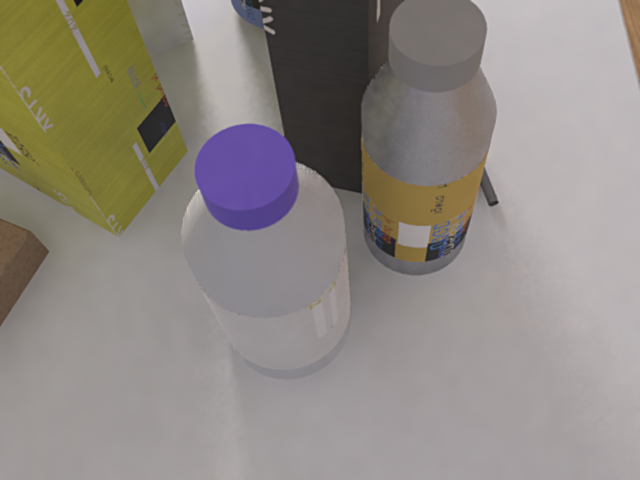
The distance from the camera to the bottle at (426, 135) is 247 millimetres.
The camera's distance to the spot at pixel (319, 23) comes out to 260 millimetres.
Looking through the camera, the spot at pixel (332, 67) is about 280 millimetres away.
Of the spot at pixel (492, 189) and the spot at pixel (400, 182), the camera is farther from the spot at pixel (492, 189).
The spot at pixel (268, 142) appears at a camera distance of 221 millimetres.
